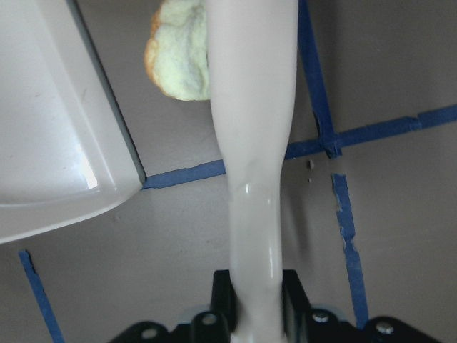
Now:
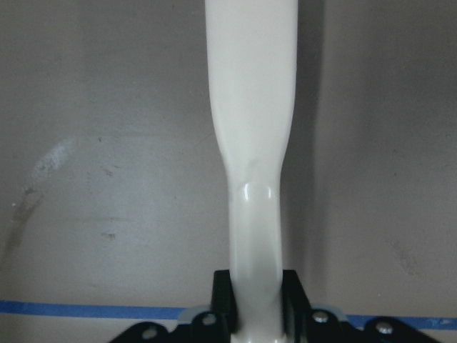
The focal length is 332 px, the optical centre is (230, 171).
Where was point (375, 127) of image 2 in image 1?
out of view
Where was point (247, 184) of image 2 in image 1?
moved
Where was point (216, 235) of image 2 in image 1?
out of view
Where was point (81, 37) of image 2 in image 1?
out of view
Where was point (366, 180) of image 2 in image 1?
out of view
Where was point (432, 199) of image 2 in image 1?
out of view
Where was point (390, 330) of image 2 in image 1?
on the gripper
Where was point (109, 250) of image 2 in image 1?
out of view
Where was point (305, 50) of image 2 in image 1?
out of view
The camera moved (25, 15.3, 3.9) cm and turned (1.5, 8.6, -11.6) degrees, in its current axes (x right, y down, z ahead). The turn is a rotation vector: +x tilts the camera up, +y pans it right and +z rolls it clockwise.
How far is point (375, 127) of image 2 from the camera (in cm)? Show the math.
Match in image 1: out of view, so can't triangulate
Estimated depth ≈ 21.4 cm
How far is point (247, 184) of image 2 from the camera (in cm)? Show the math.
Match in image 1: it moved, so can't triangulate
Estimated depth ≈ 14.0 cm
